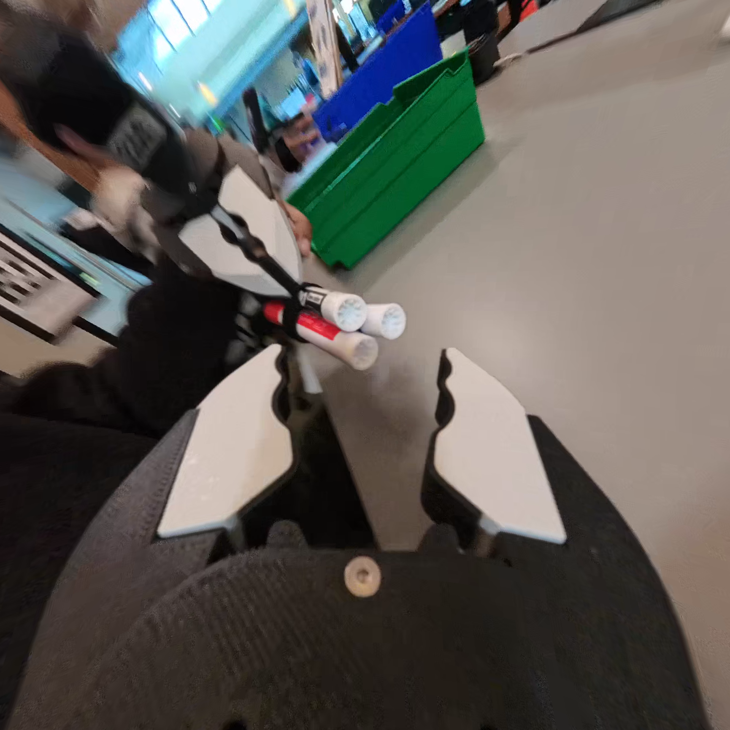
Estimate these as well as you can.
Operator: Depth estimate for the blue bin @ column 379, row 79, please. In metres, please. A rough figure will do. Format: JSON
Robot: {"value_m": 0.69}
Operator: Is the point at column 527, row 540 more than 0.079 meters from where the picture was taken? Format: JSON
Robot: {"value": false}
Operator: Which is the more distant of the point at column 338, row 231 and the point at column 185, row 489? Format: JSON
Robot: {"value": "point at column 338, row 231"}
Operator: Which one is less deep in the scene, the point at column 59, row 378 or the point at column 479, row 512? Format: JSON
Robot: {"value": "point at column 479, row 512"}
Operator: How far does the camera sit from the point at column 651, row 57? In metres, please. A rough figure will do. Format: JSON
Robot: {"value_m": 0.31}
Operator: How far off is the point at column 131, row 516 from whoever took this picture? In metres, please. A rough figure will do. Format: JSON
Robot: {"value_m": 0.06}
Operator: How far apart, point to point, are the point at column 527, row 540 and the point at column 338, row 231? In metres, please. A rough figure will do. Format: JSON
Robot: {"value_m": 0.42}
